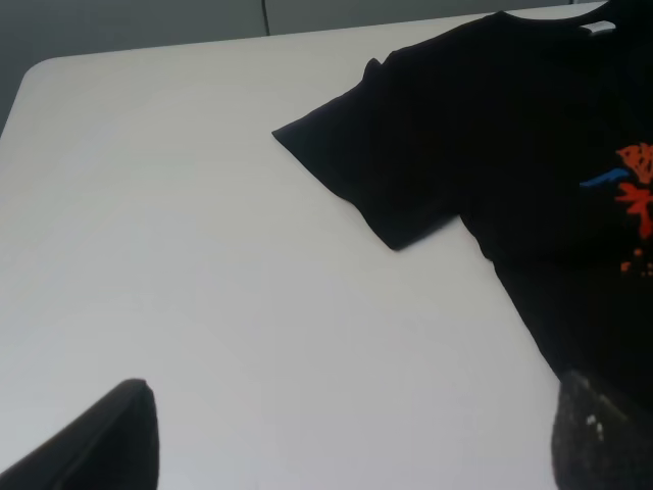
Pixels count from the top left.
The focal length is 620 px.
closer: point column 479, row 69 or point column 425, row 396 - point column 425, row 396
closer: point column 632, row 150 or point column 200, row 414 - point column 200, row 414
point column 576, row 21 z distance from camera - 63 cm
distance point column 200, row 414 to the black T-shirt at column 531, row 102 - 38 cm
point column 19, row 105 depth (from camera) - 62 cm
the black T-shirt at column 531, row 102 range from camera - 55 cm
